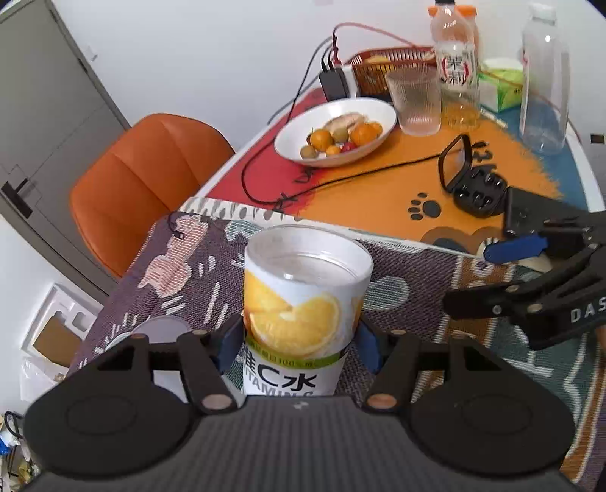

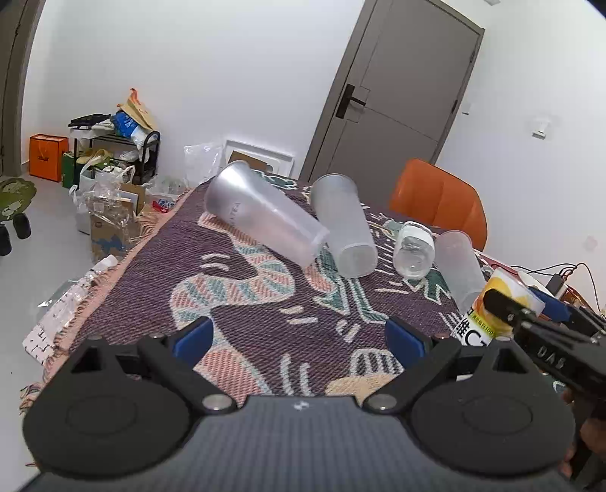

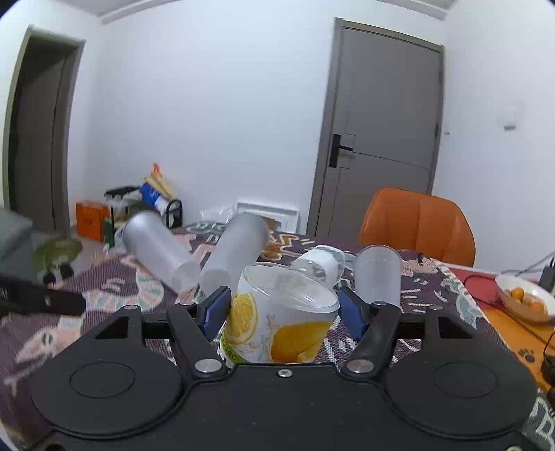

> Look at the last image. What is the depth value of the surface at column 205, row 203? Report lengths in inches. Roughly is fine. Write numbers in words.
Seventy-six inches
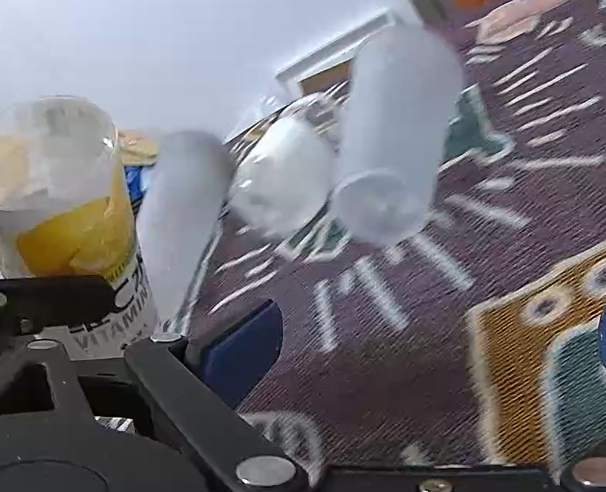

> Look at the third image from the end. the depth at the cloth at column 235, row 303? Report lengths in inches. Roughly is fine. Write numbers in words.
Ten inches
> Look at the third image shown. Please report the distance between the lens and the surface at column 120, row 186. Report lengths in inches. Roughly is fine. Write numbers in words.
Seventy-seven inches
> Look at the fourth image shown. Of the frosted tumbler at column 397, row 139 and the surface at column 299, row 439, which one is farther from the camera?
The frosted tumbler at column 397, row 139
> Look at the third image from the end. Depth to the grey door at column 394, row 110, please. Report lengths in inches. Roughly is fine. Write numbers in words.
Sixty-two inches
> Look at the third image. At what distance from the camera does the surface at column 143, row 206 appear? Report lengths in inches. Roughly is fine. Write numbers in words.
Seventy-two inches
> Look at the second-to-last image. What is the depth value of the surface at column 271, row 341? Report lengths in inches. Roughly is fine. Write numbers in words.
Four inches
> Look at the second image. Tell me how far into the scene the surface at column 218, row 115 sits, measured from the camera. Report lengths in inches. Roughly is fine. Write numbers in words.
Sixty-two inches
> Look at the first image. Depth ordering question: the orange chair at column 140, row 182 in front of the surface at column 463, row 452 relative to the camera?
No
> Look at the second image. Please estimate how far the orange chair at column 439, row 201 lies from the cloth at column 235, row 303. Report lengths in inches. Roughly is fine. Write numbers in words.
Thirty-seven inches
